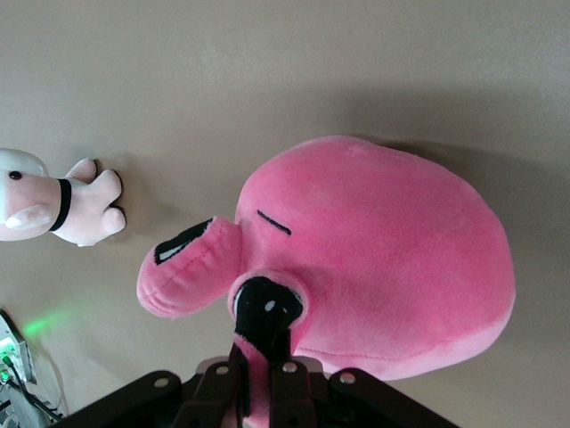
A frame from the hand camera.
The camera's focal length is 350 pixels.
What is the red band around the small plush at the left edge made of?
The band is black, not red; its material isn't clear.

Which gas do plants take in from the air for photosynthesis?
Carbon dioxide

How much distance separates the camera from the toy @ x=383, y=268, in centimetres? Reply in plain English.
I'd say 16.2 centimetres.

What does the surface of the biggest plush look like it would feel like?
Soft and fuzzy

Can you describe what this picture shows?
A black gripper is at a large pink plush toy lying on a plain pale surface, with a smaller white and pale pink plush at the left and some electronics with a green light at the lower left.

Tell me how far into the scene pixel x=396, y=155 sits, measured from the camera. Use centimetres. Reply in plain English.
Estimated at 20.4 centimetres.

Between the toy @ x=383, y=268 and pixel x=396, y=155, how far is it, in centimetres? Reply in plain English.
roughly 7.6 centimetres

